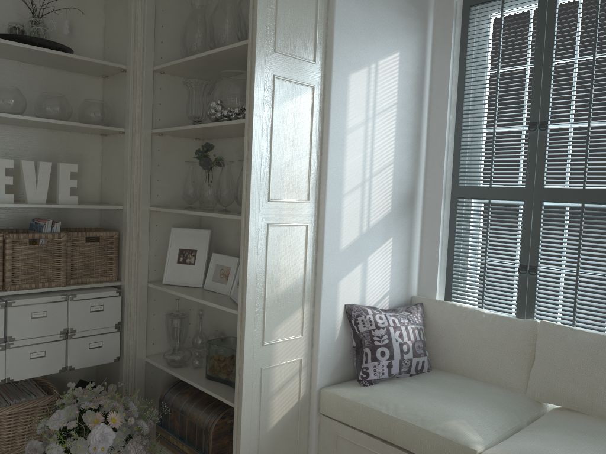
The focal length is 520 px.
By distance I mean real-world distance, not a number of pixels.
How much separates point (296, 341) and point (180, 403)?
72 cm

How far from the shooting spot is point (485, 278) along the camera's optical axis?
264 centimetres

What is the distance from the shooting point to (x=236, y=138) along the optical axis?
2787 millimetres

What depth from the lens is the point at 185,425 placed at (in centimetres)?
251

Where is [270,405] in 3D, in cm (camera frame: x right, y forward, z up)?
(-14, 226, -77)

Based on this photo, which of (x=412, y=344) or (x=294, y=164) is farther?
(x=412, y=344)

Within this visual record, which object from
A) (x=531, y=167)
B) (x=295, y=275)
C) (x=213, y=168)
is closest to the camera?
(x=295, y=275)

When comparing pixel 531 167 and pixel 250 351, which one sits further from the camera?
pixel 531 167

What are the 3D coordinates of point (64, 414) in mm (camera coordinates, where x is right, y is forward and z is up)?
(-978, 2156, -772)

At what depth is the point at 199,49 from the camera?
269cm

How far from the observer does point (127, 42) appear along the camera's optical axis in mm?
2734

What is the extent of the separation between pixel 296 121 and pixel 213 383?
4.23ft

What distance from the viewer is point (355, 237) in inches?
99.1

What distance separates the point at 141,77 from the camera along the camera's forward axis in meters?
2.74

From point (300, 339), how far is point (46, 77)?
1924 millimetres

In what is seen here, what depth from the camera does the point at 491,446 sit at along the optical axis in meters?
1.94

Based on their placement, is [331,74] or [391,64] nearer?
[331,74]

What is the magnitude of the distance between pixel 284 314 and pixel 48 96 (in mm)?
1572

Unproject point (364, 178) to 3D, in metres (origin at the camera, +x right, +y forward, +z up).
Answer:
(0.30, 2.53, 0.24)

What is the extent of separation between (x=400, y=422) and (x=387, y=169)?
1207 millimetres

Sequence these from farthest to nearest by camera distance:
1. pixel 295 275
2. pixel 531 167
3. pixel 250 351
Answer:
pixel 531 167, pixel 295 275, pixel 250 351

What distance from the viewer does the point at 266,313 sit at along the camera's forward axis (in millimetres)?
2207

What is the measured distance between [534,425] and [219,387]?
1364 mm
